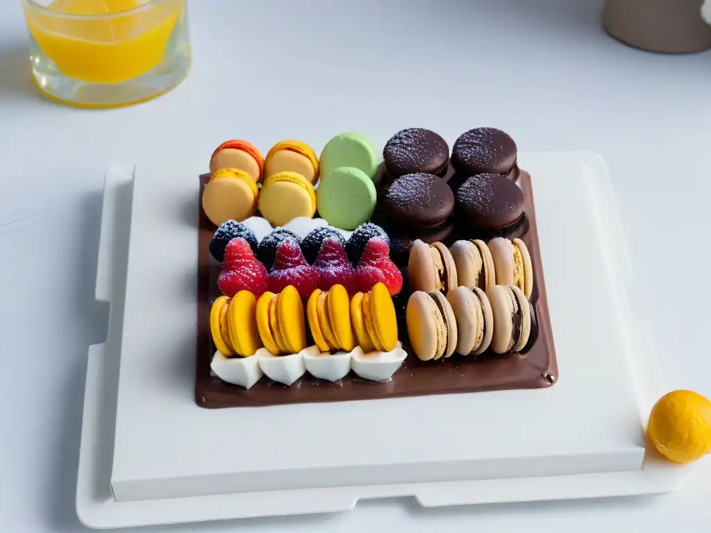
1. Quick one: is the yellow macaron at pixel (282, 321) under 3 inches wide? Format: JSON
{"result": true}
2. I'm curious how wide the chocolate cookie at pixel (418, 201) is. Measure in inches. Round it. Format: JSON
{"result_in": 2}
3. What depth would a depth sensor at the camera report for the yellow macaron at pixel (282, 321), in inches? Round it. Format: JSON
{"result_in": 35}
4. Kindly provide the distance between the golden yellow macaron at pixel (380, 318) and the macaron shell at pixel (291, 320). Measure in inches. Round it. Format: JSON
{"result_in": 2}
